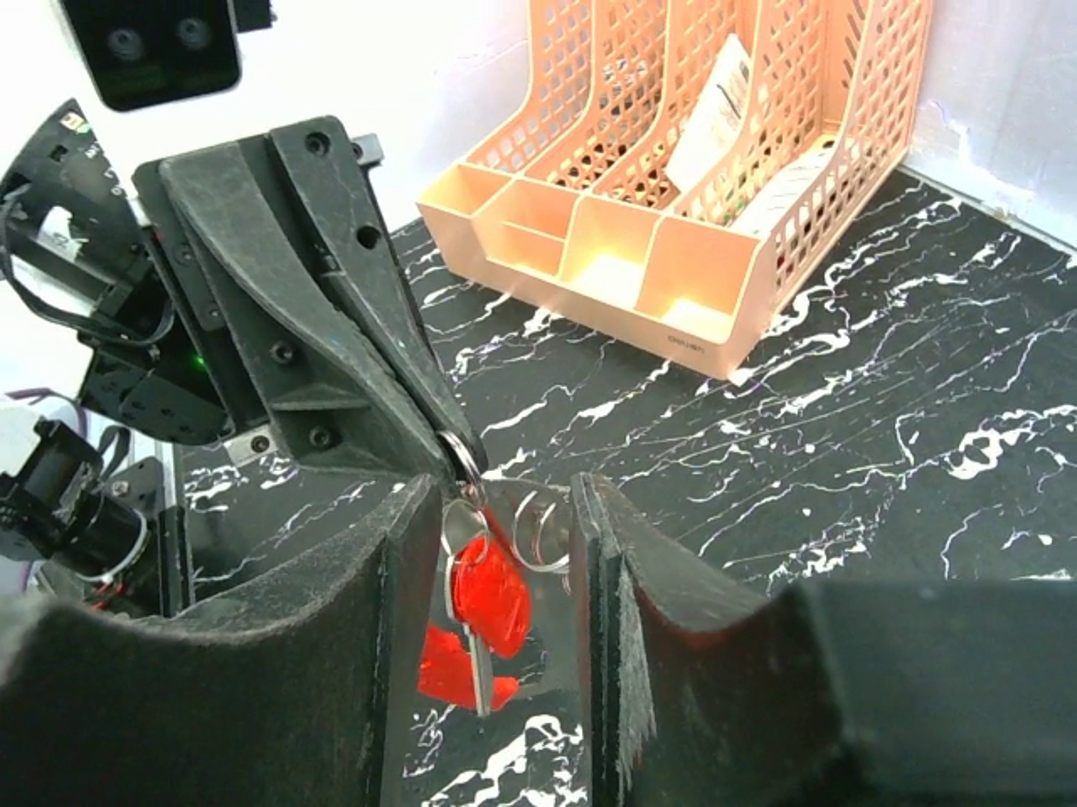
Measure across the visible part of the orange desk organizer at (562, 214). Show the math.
True span: about 33.8 cm
Opposite edges: (533, 72), (862, 205)
Span in pixels = sqrt((862 - 533)^2 + (205 - 72)^2) = 355 px
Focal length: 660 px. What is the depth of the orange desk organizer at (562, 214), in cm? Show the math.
Distance = focal length * true span / span in pixels = 660 * 33.8 / 355 = 62.8 cm
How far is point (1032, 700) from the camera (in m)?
0.03
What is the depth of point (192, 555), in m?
0.54
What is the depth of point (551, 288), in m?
0.57
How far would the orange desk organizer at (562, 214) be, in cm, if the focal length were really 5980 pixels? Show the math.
Distance = focal length * true span / span in pixels = 5980 * 33.8 / 355 = 569.4 cm
